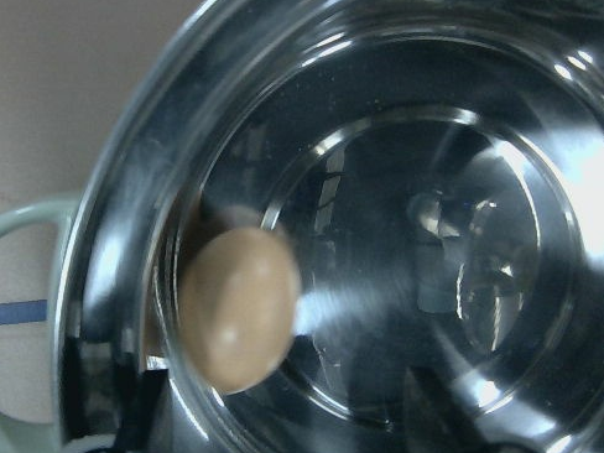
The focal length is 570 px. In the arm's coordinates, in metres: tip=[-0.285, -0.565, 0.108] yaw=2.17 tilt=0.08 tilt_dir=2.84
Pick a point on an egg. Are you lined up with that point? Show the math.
Egg: at (240, 284)
Spot straight below the gripper: (270, 355)
Offset right in the image: about -0.011 m
Offset up in the image: about 0.025 m
Image right, in the arm's axes = (cos(yaw), sin(yaw)) = (cos(2.17), sin(2.17)) = (-0.564, 0.826)
Image up, in the arm's axes = (-sin(yaw), cos(yaw)) = (-0.826, -0.564)
Move = offset right * image right + offset up * image up = -0.011 * (-0.564, 0.826) + 0.025 * (-0.826, -0.564) = (-0.014, -0.023) m
New position = tip + move = (-0.285, -0.565) + (-0.014, -0.023) = (-0.299, -0.588) m
Length of the move = sqrt((-0.014)^2 + (-0.023)^2) = 0.027 m
Lined up (within 0.02 m)? 0.027 >= 0.02, so no
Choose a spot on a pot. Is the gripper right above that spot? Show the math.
Pot: at (402, 88)
Spot straight below the gripper: (270, 355)
Offset right in the image: about 0.057 m
Offset up in the image: about 0.093 m
Image right, in the arm's axes = (cos(yaw), sin(yaw)) = (cos(2.17), sin(2.17)) = (-0.564, 0.826)
Image up, in the arm's axes = (-sin(yaw), cos(yaw)) = (-0.826, -0.564)
Move = offset right * image right + offset up * image up = 0.057 * (-0.564, 0.826) + 0.093 * (-0.826, -0.564) = (-0.109, -0.005) m
New position = tip + move = (-0.285, -0.565) + (-0.109, -0.005) = (-0.394, -0.570) m
Length of the move = sqrt((-0.109)^2 + (-0.005)^2) = 0.109 m
Lined up (within 0.02 m)? 0.109 >= 0.02, so no
